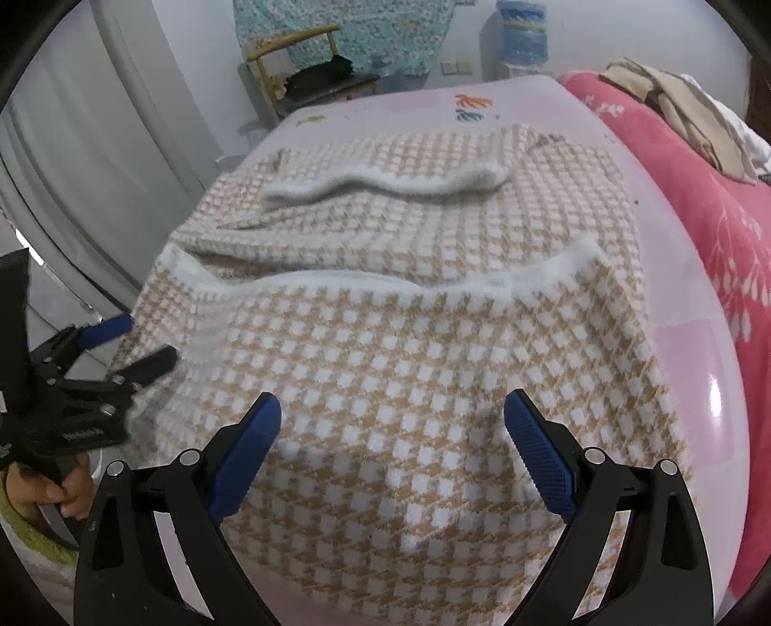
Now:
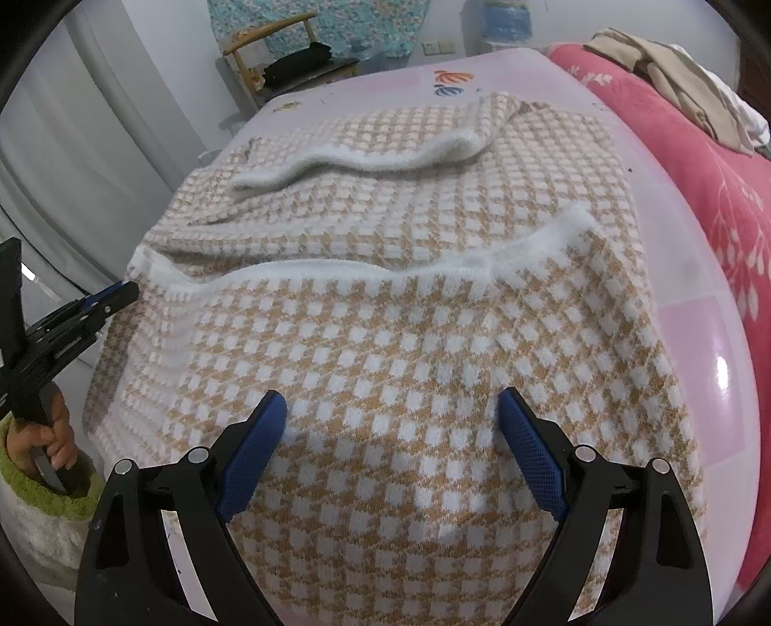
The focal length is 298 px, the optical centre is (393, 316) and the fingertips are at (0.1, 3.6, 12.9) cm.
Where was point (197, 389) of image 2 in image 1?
[233, 383]
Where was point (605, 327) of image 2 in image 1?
[607, 344]
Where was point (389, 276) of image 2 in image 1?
[420, 291]
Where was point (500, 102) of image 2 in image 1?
[521, 134]
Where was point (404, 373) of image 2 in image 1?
[430, 378]
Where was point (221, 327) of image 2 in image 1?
[258, 327]
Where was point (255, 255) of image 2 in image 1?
[291, 263]
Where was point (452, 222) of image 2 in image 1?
[477, 246]
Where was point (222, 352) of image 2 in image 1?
[259, 350]
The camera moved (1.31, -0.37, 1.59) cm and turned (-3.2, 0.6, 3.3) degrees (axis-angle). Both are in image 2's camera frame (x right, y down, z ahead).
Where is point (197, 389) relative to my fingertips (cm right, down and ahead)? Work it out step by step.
Match in image 1: (233, 383)
Lens distortion: too large to triangulate
Depth: about 11.8 cm
Right of the camera: about -9.5 cm
Down from the camera: about 3.6 cm
Offset = (right, down, depth) - fingertips = (-9.5, 3.6, 11.8) - (0.1, 3.6, 12.9) = (-9.6, 0.0, -1.1) cm
Would closing now pinch that exact spot? no
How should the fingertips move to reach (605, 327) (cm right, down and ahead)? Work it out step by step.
Match in image 1: (607, 344)
Lens distortion: too large to triangulate
Depth: about 9.9 cm
Right of the camera: about 8.6 cm
Down from the camera: about 0.5 cm
Offset = (right, down, depth) - fingertips = (8.6, 0.5, 9.9) - (0.1, 3.6, 12.9) = (8.5, -3.1, -3.0) cm
Would closing now pinch that exact spot? no
